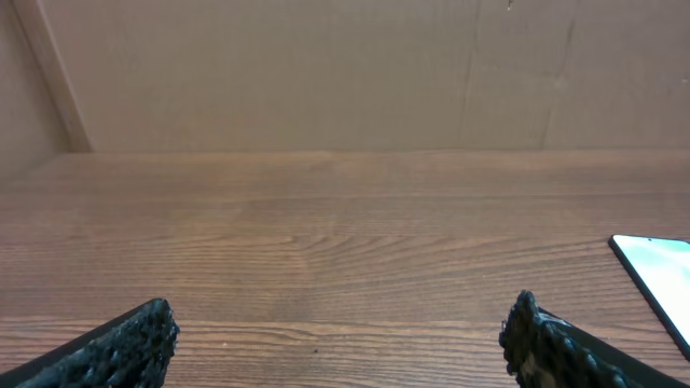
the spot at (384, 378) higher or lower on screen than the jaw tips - lower
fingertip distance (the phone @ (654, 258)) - 40 centimetres
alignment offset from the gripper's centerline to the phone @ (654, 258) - right by 31 centimetres, down by 14 centimetres
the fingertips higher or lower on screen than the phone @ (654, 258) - lower
